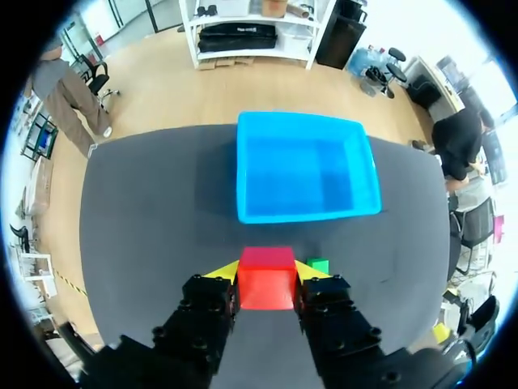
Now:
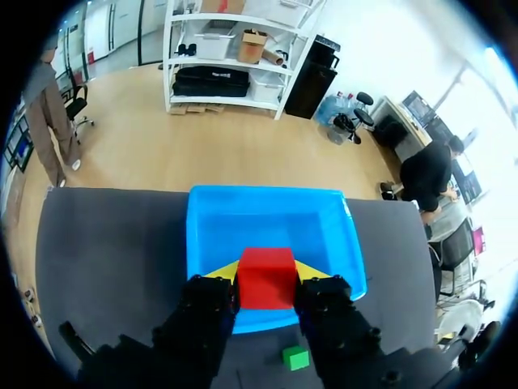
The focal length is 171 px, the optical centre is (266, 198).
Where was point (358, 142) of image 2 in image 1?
[392, 96]
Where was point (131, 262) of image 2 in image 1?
[184, 183]
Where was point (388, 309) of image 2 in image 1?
[404, 249]
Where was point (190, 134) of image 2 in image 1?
[222, 85]
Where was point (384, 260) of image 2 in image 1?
[403, 199]
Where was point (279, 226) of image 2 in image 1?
[310, 150]
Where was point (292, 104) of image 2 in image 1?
[323, 54]
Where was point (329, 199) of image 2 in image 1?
[351, 129]
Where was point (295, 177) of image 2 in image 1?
hidden
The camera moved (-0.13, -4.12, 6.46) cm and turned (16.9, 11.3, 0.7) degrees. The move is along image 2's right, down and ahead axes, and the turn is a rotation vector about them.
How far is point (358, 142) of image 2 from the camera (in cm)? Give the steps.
Same point in image 1: (392, 96)
Lens distortion: too large to triangulate
Estimated depth ≈ 188.1 cm
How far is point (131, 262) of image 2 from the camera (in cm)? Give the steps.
Same point in image 1: (184, 183)
Lens distortion: too large to triangulate
Estimated depth ≈ 18.0 cm
